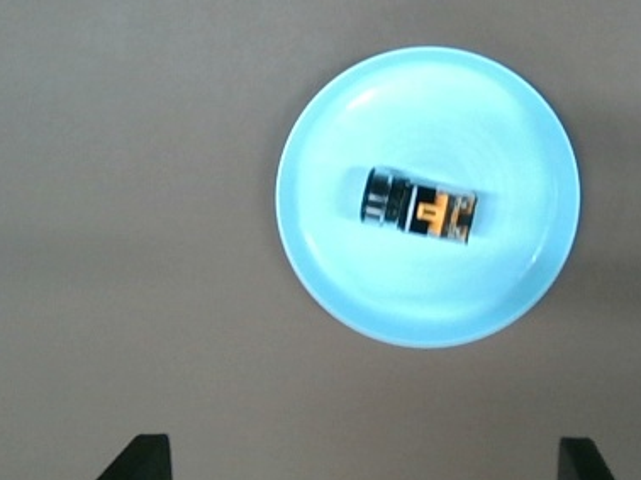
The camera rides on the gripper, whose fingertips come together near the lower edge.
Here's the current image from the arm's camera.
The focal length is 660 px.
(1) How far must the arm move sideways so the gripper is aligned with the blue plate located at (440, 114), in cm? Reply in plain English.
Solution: 3.1 centimeters to the right or so.
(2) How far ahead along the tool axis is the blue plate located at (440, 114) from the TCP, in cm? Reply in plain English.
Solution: Around 24.8 centimeters to go.
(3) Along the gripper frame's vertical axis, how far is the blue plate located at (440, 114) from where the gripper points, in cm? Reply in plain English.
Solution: The gripper should go 10.8 centimeters up.
